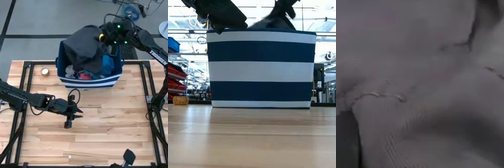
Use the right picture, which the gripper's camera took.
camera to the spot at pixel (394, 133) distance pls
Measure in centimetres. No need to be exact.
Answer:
About 9 cm
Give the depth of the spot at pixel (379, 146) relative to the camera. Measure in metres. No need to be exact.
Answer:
About 0.08 m
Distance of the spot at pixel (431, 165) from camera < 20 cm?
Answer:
Yes
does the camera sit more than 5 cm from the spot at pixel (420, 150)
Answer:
Yes
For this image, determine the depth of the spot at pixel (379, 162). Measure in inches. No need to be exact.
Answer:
About 3 in
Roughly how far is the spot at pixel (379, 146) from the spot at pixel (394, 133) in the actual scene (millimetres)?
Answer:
About 8 mm
